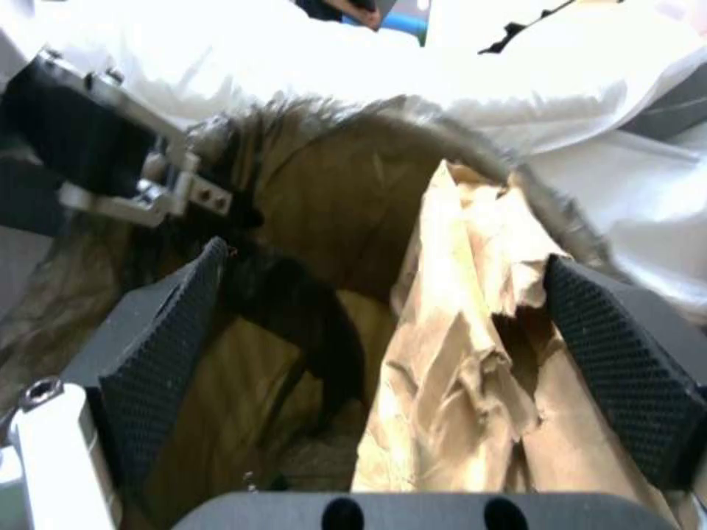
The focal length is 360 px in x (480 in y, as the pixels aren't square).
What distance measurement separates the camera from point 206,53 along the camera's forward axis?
501 mm

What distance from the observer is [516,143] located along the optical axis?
1.864 ft

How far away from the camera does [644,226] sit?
24.72 inches

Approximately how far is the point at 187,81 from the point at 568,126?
1.922 ft

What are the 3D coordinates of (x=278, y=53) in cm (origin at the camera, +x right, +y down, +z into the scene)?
(-10.9, -23.0, 51.3)

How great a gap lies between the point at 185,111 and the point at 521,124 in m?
0.506

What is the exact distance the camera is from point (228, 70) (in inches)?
19.87

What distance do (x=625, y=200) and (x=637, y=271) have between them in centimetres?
9.7

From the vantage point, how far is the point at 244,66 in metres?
0.506

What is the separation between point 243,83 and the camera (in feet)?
1.659

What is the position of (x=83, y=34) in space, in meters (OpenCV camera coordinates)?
(-0.363, -0.234, 0.476)

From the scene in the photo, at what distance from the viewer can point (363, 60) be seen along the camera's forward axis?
0.533 m

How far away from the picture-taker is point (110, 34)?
0.480 meters

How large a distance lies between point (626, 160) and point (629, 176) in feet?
0.070

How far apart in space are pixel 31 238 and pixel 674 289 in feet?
3.723

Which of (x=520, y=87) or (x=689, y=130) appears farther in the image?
(x=689, y=130)

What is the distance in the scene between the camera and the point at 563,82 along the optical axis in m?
0.561

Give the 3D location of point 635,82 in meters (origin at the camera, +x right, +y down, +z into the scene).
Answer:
(0.472, -0.232, 0.590)

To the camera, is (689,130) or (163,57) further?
(689,130)

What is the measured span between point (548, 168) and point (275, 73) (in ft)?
1.484

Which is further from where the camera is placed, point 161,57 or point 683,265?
point 683,265
